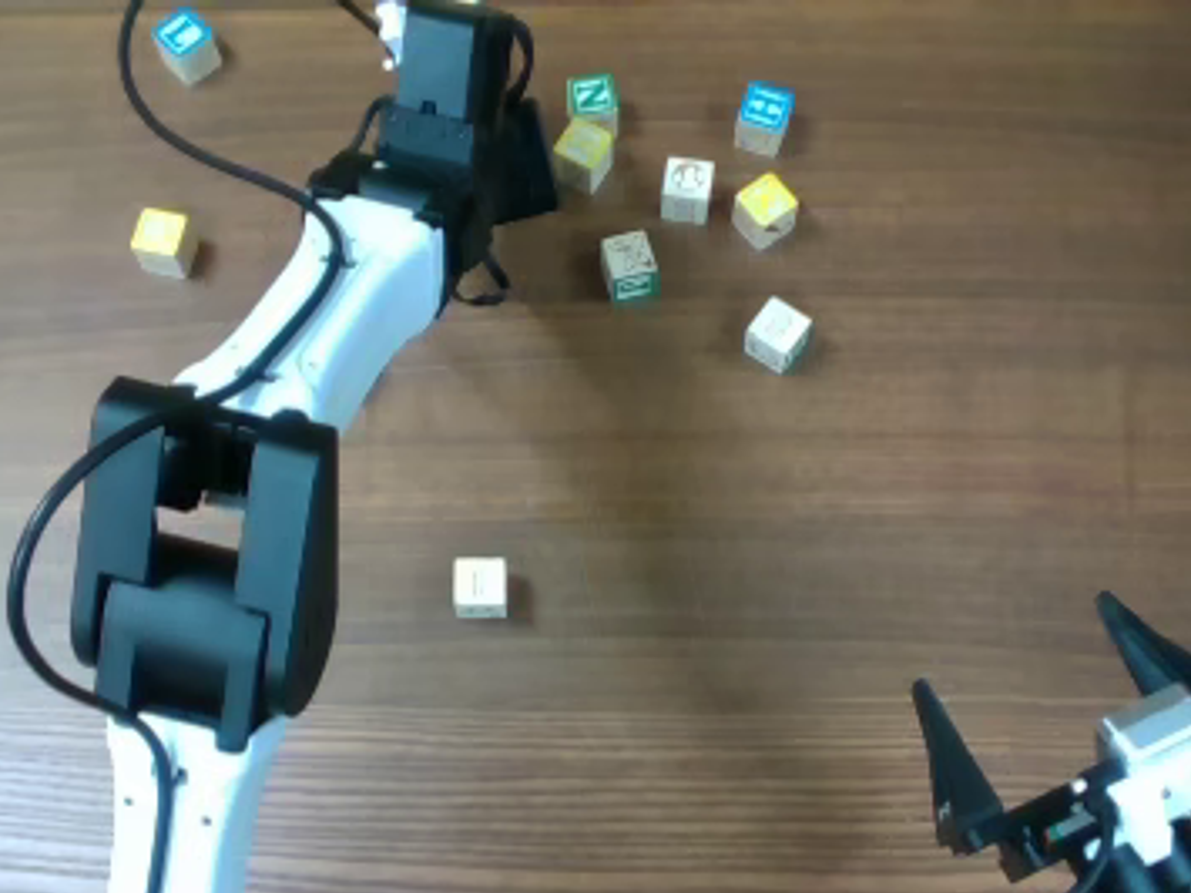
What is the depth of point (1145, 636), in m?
0.71
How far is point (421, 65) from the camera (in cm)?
77.2
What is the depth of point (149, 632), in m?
0.61
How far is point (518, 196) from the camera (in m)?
0.92
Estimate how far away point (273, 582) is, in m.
0.59
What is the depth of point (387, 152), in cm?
79.2
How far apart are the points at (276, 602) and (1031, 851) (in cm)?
34.0
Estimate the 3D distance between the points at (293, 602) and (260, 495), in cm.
4.3
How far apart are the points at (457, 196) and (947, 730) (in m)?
0.34
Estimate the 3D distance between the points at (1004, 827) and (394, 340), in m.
0.35
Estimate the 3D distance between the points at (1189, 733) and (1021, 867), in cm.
10.4
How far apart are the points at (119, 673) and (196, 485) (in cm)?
8.3
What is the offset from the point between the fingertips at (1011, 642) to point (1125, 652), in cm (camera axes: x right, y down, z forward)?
5.6, 0.5, 0.4
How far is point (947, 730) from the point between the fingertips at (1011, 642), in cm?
6.0
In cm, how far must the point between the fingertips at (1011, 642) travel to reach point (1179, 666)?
7.6
